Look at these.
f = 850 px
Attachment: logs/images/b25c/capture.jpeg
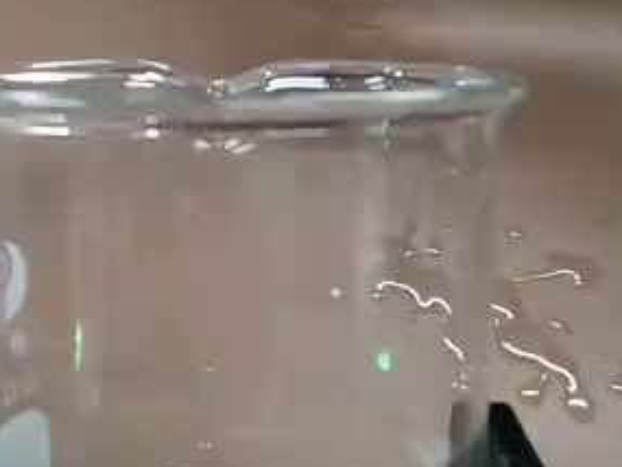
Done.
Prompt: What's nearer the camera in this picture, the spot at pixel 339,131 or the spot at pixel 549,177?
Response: spot at pixel 339,131

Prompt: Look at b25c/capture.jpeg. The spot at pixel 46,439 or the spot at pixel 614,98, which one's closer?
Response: spot at pixel 46,439

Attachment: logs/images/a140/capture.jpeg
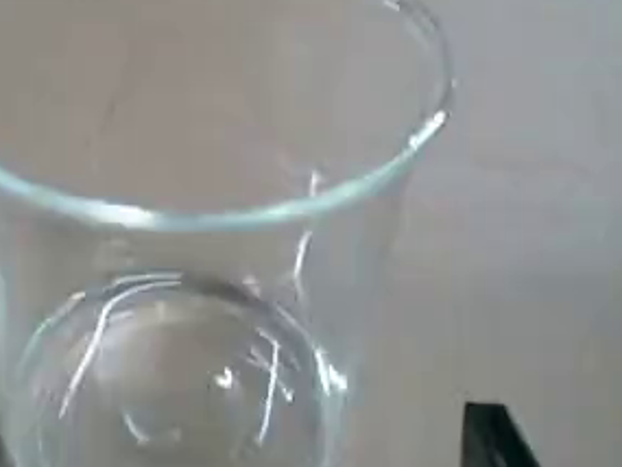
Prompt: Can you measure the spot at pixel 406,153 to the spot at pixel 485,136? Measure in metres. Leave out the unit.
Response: 0.052

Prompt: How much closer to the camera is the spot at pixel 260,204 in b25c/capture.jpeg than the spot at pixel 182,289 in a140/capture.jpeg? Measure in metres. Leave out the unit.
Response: 0.046

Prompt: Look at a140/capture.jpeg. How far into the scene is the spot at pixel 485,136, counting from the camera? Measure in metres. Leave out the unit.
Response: 0.328

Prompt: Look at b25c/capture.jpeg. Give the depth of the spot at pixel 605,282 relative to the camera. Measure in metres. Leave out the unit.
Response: 0.439

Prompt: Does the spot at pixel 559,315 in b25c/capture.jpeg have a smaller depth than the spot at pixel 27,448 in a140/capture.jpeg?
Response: No

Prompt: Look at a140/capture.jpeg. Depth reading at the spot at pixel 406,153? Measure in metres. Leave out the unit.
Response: 0.291

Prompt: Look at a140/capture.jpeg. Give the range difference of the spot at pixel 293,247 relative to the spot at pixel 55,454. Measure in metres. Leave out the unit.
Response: 0.038

